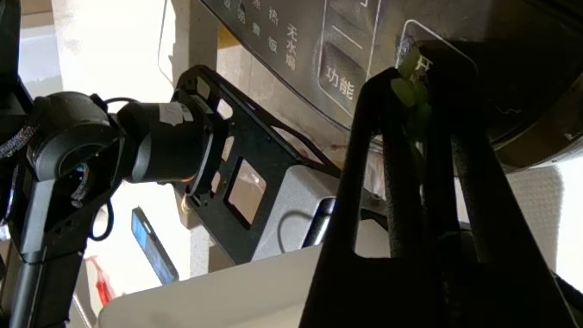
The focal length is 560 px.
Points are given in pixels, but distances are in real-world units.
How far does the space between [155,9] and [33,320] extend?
0.381 meters

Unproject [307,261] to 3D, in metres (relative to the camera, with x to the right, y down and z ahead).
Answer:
(0.012, 0.065, 0.389)

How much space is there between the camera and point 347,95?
15.1 cm

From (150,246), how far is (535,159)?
0.994 m

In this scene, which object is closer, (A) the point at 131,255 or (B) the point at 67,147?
(B) the point at 67,147

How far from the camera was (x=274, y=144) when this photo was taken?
0.557 meters

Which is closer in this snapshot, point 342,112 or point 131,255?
point 342,112

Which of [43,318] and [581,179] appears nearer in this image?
[581,179]

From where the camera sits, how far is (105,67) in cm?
98.1

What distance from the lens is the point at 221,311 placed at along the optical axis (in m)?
0.331

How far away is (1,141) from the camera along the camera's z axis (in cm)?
49.5

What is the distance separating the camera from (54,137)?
1.675 feet

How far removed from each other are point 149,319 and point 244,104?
0.324m

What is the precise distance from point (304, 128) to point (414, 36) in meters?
0.478

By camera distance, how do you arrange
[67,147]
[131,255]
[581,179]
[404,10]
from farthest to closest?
[131,255] → [67,147] → [581,179] → [404,10]

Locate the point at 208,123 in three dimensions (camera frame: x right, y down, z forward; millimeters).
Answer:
(-88, -45, 614)

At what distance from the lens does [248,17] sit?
7.11 inches

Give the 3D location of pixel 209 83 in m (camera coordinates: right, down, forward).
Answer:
(-0.091, -0.092, 0.639)

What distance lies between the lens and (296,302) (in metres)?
0.350

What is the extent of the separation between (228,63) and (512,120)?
657mm

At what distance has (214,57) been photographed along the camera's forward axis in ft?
2.356

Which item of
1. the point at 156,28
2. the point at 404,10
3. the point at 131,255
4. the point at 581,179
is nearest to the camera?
the point at 404,10

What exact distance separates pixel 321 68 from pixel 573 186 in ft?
0.746
